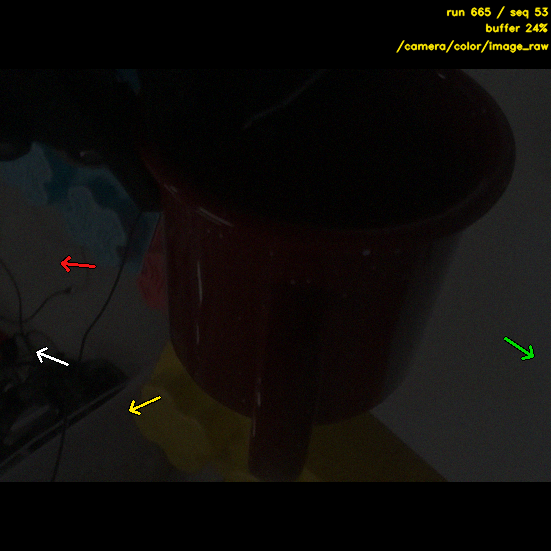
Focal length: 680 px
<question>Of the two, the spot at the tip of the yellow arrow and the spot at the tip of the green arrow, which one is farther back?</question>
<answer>the spot at the tip of the yellow arrow</answer>
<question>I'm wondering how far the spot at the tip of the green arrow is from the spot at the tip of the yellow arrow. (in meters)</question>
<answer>Somewhere around 0.628 m.</answer>
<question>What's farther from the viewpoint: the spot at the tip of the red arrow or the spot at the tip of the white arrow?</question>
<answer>The spot at the tip of the white arrow.</answer>
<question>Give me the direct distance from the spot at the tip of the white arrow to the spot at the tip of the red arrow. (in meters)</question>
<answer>That's roughly 0.453 m.</answer>
